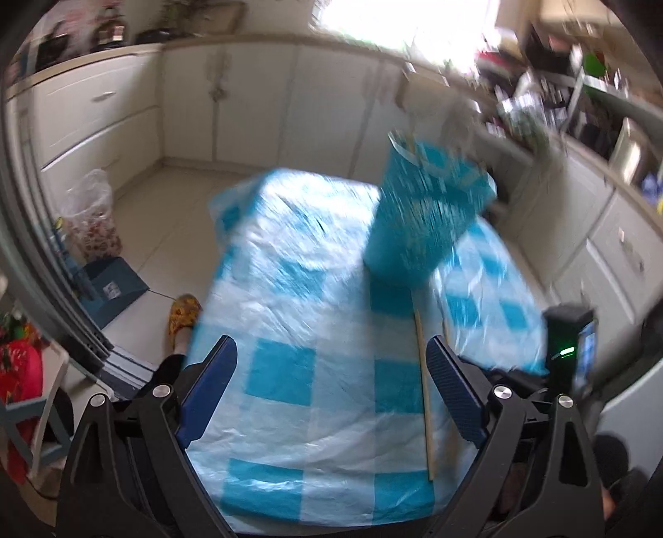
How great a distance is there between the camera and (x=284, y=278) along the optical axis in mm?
286

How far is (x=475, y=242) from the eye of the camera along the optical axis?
1.476 feet

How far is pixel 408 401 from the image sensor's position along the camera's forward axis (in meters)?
0.212

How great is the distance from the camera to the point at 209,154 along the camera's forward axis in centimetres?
119.6

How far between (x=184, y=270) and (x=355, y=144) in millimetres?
930

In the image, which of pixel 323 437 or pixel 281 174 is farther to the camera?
pixel 281 174

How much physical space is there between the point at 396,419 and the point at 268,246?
0.245 meters

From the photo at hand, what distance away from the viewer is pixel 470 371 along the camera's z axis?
0.258 feet

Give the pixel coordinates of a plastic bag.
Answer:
(88, 215)

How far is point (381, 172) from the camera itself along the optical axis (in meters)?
1.207

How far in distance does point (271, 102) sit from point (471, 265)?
1109 millimetres

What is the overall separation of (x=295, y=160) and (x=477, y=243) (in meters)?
1.024

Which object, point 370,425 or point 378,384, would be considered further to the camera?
point 378,384

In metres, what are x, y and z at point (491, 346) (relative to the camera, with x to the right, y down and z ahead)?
(0.213, 0.102, 0.277)

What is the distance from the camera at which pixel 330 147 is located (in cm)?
114.3

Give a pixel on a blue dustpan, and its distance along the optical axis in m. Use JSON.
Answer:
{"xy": [113, 290], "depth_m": 0.628}

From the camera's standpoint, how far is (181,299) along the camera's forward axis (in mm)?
631

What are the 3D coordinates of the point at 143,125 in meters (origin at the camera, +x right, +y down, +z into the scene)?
(-0.977, -0.753, 0.908)

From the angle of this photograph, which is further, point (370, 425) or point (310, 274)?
point (310, 274)
